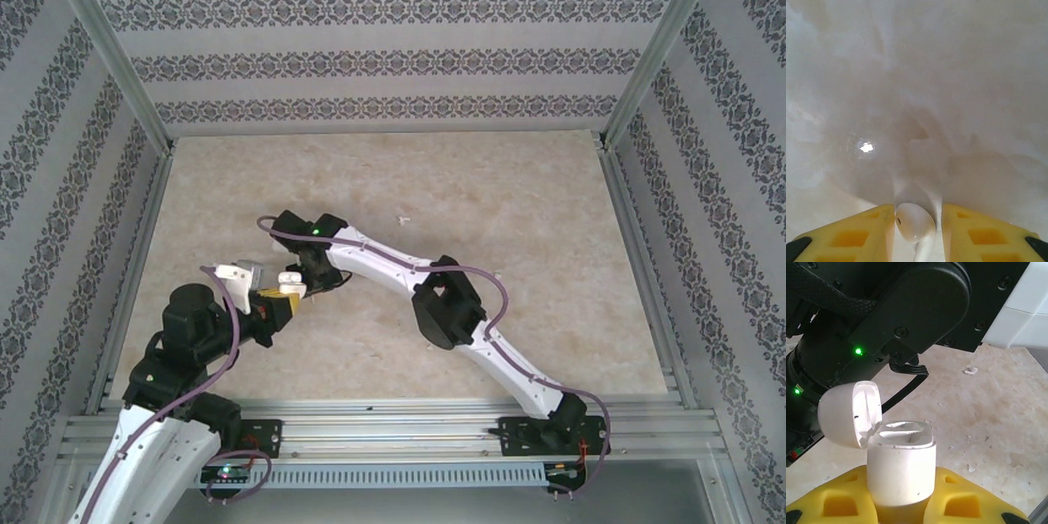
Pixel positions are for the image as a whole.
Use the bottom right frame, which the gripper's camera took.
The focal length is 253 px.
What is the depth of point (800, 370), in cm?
17.0
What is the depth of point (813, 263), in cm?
12.1
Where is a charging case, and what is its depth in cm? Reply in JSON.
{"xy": [900, 469], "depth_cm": 6.6}
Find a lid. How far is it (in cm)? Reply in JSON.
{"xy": [849, 412], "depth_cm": 6.9}
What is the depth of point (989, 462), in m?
0.411
